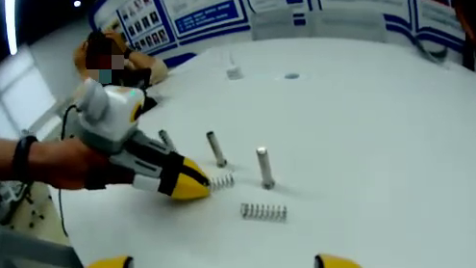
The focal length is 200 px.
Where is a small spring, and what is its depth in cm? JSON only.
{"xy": [250, 211], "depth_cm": 23.0}
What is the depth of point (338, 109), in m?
0.323
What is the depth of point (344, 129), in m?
0.281
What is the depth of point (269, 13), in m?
1.547
